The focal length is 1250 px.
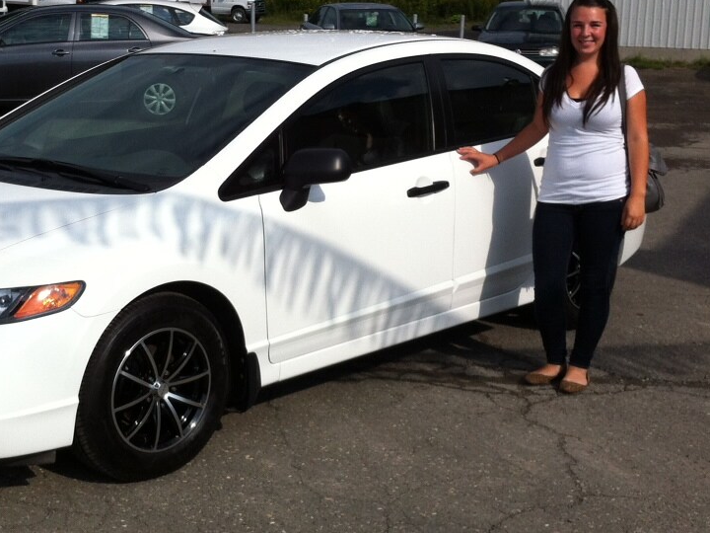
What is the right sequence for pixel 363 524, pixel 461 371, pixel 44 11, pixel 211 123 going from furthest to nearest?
pixel 44 11 → pixel 461 371 → pixel 211 123 → pixel 363 524

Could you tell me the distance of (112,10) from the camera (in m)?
16.0

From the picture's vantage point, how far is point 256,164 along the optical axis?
4.91 m

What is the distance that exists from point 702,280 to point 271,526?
4.64 m

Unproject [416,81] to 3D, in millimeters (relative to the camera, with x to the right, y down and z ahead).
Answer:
(281, -845, 5724)

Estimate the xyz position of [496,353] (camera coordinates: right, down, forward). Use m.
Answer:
(0.71, 0.44, 6.36)

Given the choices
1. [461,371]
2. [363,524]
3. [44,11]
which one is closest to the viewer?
[363,524]

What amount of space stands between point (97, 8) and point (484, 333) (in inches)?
417

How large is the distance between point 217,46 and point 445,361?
1883mm

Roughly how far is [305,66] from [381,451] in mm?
1660

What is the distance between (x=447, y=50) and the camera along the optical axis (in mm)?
5952

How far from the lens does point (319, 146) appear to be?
17.0 feet

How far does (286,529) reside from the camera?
4267 mm

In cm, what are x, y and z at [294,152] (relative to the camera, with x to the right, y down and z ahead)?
(-24, -46, 501)

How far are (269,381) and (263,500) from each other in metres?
0.61

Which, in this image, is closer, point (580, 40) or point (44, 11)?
point (580, 40)

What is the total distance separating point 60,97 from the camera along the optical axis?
5.85 m

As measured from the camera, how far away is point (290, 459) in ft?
16.0

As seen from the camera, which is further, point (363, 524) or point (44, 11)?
point (44, 11)

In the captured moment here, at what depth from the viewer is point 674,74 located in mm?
24954

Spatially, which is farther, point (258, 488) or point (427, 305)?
point (427, 305)

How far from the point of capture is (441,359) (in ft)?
20.4

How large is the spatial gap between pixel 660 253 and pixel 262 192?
4.73m
